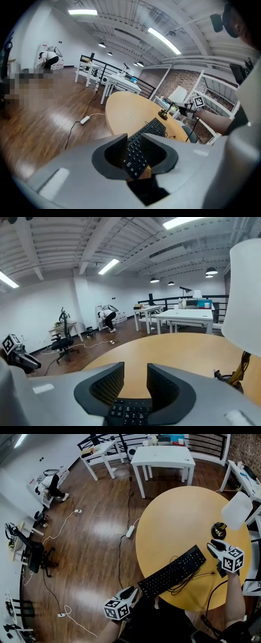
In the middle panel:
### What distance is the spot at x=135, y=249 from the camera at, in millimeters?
2594 mm

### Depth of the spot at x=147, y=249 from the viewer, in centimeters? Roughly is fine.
244 cm

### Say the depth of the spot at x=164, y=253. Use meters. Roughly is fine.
2.47 m

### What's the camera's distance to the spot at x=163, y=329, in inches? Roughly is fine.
101 in

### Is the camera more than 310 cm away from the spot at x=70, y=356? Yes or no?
no

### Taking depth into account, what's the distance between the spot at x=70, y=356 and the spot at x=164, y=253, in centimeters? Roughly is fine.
463 cm

